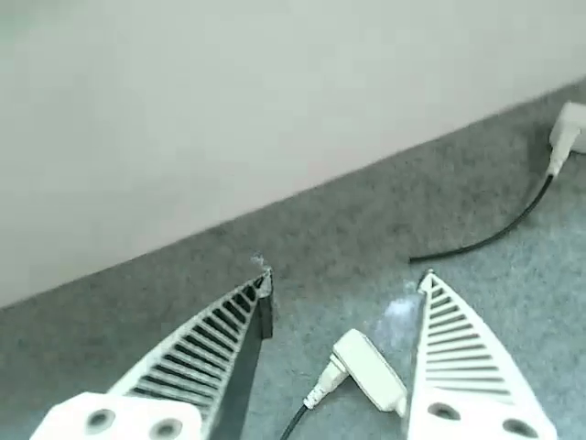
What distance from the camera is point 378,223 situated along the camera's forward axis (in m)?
0.328

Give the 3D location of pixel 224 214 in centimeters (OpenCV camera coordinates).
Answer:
(-5.9, -0.4, 35.8)

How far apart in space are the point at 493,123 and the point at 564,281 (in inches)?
5.51

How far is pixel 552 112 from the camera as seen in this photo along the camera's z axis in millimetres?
338

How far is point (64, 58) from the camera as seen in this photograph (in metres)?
0.214

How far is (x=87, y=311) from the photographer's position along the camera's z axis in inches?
14.06

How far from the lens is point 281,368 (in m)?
0.295

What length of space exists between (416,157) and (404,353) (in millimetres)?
160

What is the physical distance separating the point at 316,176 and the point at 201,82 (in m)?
0.135

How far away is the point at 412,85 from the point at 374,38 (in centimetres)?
5.7

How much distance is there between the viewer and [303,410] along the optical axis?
0.277 metres

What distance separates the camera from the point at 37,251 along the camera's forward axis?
13.15 inches

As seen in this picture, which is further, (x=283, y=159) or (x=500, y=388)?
(x=283, y=159)

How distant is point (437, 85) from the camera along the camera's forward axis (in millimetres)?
307

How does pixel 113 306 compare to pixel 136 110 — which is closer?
pixel 136 110

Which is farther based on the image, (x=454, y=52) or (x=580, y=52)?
(x=580, y=52)

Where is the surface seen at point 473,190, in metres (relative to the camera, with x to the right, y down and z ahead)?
(0.140, -0.023, 0.323)

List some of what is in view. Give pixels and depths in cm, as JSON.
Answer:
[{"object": "plain pale wall", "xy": [230, 111], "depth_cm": 27.3}]
